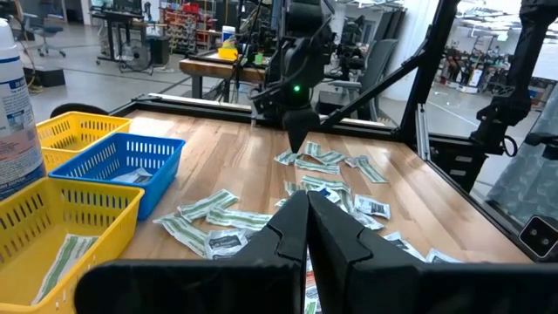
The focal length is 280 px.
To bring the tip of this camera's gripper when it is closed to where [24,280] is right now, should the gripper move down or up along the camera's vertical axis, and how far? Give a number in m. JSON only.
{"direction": "down", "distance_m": 0.090}

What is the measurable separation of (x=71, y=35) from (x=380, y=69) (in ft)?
17.614

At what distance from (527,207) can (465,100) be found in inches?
84.81

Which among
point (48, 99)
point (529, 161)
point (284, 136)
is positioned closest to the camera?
point (284, 136)

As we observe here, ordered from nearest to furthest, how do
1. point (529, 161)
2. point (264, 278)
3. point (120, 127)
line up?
point (264, 278)
point (120, 127)
point (529, 161)

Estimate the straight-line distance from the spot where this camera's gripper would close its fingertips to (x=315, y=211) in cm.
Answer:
2.2

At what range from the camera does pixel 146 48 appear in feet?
14.346

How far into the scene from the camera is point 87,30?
16.309 ft

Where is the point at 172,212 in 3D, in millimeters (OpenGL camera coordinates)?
(-144, -70, -375)

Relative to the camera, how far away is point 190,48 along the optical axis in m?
4.510

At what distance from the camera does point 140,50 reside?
14.365 ft

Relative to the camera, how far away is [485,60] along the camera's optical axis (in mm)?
3727

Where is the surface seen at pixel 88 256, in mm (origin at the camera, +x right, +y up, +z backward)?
(-153, -77, -223)

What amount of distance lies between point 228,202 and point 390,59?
2.318 meters

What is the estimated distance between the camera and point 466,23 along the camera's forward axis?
3.719 metres

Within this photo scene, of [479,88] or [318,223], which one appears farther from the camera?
[479,88]

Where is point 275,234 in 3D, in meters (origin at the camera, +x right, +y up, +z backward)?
(-0.001, -0.019, -0.070)

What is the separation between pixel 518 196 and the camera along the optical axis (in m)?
2.268

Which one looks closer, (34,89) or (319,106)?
(319,106)

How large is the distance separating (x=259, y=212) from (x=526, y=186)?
2.686 meters

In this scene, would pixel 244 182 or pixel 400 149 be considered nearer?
pixel 244 182

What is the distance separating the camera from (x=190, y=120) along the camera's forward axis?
711mm

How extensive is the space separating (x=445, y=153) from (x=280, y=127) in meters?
0.466

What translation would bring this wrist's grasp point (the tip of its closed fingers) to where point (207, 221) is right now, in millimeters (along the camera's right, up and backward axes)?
(-105, -60, -256)

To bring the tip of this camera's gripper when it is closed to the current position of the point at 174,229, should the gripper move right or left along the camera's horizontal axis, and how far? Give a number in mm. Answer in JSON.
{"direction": "left", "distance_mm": 137}

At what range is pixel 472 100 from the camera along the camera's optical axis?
3.898 m

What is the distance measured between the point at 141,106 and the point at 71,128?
254 mm
